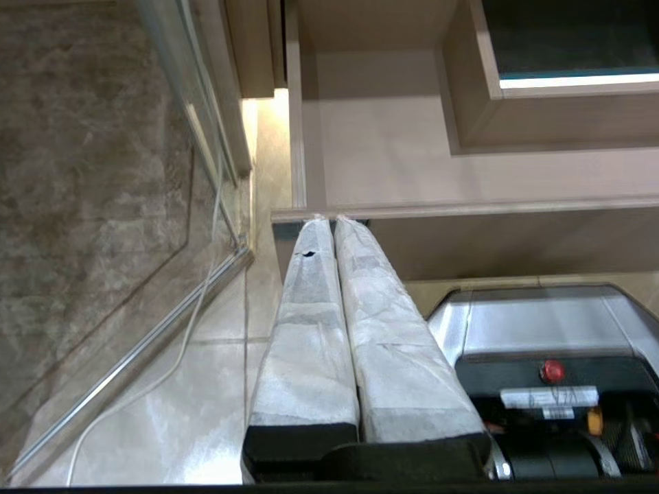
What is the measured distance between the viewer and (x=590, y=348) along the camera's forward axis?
2.088 feet

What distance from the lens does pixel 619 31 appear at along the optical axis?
87.4cm

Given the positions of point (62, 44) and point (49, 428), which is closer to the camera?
point (49, 428)

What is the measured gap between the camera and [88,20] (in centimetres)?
106.7

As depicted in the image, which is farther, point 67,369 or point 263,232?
point 263,232

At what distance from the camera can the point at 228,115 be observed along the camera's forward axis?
74.8cm

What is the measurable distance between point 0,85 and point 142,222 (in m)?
0.529

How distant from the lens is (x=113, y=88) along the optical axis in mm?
1009

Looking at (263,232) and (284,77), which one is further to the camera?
(263,232)

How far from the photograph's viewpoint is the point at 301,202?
1.761 ft

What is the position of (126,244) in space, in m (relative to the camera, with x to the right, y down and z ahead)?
(-0.416, -0.004, 0.864)

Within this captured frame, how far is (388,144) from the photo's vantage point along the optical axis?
0.717 meters

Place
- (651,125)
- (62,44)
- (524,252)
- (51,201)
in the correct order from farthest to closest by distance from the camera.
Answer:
(62,44) > (51,201) > (651,125) > (524,252)

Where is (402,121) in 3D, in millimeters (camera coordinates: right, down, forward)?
(112, -200, 733)

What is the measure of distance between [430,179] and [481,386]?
30.7cm

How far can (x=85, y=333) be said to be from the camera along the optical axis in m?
0.785

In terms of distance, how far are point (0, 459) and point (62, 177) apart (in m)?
0.557

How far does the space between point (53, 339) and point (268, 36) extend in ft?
2.148

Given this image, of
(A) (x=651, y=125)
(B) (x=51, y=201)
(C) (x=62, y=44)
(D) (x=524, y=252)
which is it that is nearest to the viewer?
(D) (x=524, y=252)

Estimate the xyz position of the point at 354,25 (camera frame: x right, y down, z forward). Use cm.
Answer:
(3.5, -35.2, 72.2)

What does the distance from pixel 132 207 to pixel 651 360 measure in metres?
0.922

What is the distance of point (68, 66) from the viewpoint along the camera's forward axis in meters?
1.022

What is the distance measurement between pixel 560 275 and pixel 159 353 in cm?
68.7
